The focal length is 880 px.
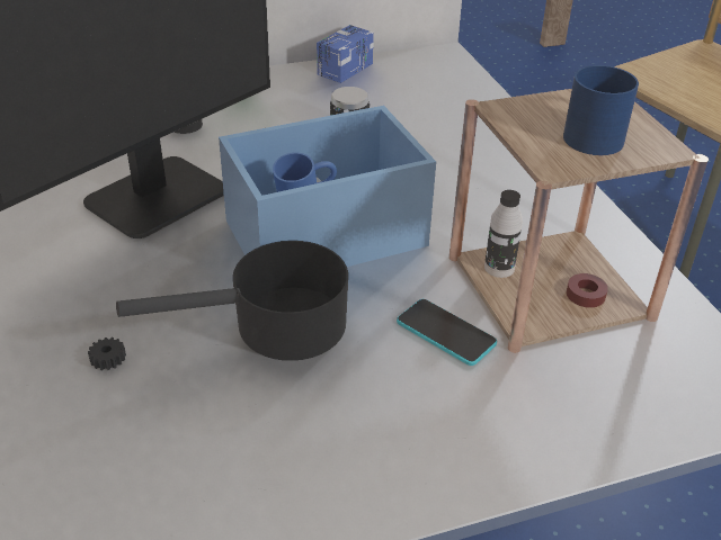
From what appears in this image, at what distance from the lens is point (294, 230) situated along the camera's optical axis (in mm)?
1370

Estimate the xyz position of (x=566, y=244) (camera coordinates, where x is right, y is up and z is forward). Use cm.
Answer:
(35.3, 4.4, 150.8)

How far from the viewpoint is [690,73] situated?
7.796 feet

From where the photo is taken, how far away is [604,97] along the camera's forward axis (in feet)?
3.744

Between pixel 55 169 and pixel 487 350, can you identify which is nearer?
pixel 487 350

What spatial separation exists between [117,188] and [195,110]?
0.667 feet

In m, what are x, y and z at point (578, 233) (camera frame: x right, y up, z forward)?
(0.381, 0.064, 1.535)

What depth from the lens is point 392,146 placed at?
1527mm

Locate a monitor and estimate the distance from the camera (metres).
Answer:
(103, 93), 1.412 metres

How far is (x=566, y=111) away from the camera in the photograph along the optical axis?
4.228 ft

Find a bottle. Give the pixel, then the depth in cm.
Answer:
(504, 235), 138.2 cm

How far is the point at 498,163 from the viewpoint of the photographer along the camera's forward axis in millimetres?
1725

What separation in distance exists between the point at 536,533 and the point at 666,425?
652 millimetres

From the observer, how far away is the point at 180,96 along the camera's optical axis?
1.538 meters

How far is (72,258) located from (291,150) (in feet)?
1.335

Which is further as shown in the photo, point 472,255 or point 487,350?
point 472,255

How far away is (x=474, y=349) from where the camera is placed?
1.304 meters

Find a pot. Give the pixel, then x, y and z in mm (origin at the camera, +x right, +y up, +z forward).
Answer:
(277, 289), at (-132, -32, 1407)

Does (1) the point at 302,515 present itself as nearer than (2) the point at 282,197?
Yes

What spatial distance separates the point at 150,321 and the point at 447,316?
0.457 metres
